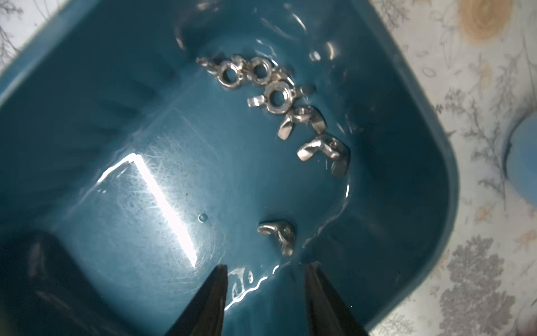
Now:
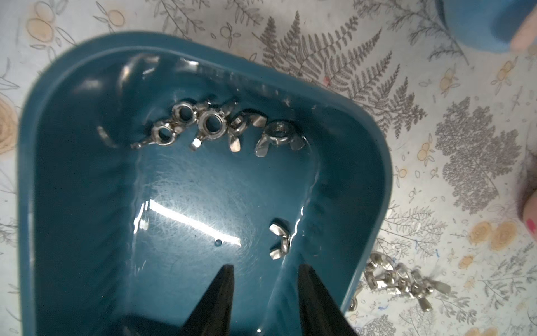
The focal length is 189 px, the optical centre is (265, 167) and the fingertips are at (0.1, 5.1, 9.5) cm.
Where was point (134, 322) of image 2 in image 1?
[50, 247]
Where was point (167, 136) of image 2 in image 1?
[228, 79]
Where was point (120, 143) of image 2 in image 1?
[190, 49]
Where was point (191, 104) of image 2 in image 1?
[270, 65]
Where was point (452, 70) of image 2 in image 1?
[491, 206]
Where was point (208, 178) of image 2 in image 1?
[237, 145]
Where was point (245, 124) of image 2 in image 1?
[308, 117]
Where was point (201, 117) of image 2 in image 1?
[272, 84]
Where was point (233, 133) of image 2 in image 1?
[292, 118]
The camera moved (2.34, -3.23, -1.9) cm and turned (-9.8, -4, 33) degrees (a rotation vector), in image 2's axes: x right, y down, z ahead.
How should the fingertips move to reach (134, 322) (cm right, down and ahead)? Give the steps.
Match in image 1: (50, 247)
Lens distortion: small, but non-square pixels can throw off triangulation
Depth ≈ 16.8 cm
Right of the camera ≈ -11.8 cm
Down from the camera ≈ 12.9 cm
From the fingertips = (right, down, depth) - fingertips = (-11.8, 12.9, 16.8) - (0.1, 5.1, 9.5) = (-11.9, 7.8, 7.3) cm
Would the fingertips close on that exact spot? no
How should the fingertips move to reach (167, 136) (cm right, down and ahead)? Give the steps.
Match in image 1: (228, 79)
Lens distortion: small
Without the rotation = (228, 79) rotated by (9.8, 4, -33) degrees = (184, 75)
Disparity in y = 75 - 136 = -61 px
Pixels from centre = 75 - 167 = -92 px
Depth = (focal length * move down - pixels from centre * move ahead) / disparity = (189 * (-3.23) - (-92) * (-1.9)) / (-61) = (-610.47 - 174.8) / (-61) = -785.27 / (-61) = 12.9 cm
Right of the camera = (x - centre x) * depth / focal length = (167 - 265) * 12.9 / 189 = -6.7 cm
Down from the camera = (y - centre y) * depth / focal length = (136 - 167) * 12.9 / 189 = -2.1 cm
From the fingertips = (right, down, depth) - fingertips = (-6.7, -2.1, 12.9) - (0.1, 5.1, 9.5) = (-6.8, -7.2, 3.4) cm
Would the fingertips close on that exact spot? no
